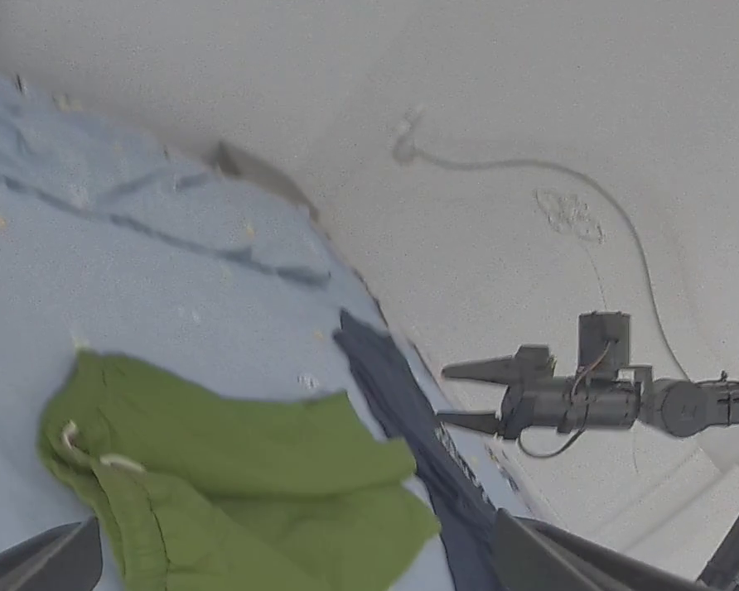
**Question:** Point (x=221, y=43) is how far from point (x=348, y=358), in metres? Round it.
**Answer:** 1.3

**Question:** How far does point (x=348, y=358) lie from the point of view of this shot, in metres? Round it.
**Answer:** 0.9

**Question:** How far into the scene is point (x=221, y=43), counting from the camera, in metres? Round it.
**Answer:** 1.5

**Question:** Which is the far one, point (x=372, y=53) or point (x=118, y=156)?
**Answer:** point (x=372, y=53)

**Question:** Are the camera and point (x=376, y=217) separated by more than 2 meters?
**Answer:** nope

